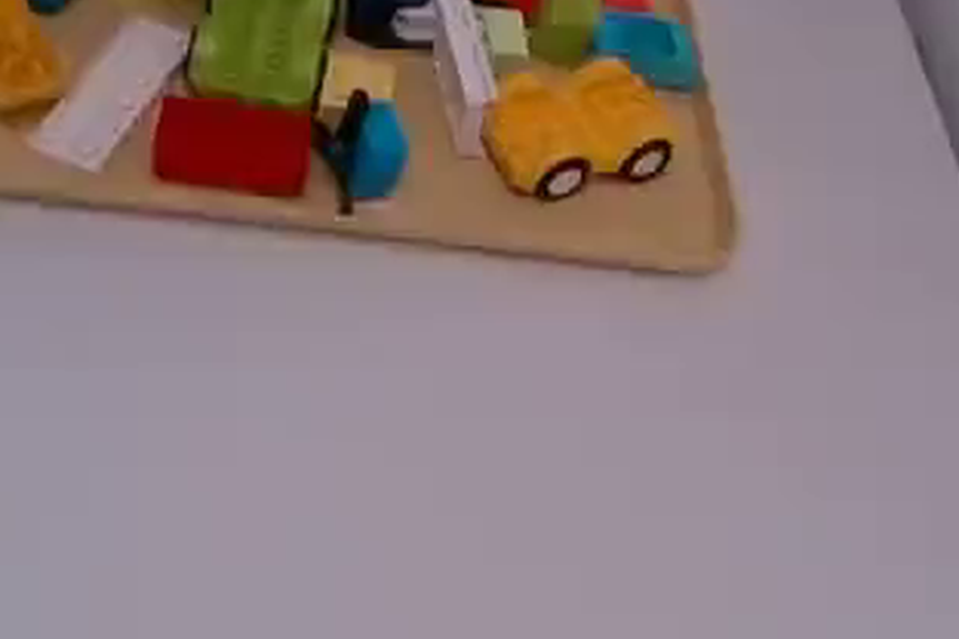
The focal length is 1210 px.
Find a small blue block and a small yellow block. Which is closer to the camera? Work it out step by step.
Small blue block: pixel (650, 41), depth: about 63.4 cm
Small yellow block: pixel (16, 69), depth: about 50.9 cm
Compare the depths: 50.9 < 63.4
Closer: small yellow block
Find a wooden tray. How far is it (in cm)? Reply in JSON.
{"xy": [671, 222], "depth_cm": 58.4}
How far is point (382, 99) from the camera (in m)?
0.535
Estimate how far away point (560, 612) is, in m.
0.449
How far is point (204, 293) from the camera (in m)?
0.493
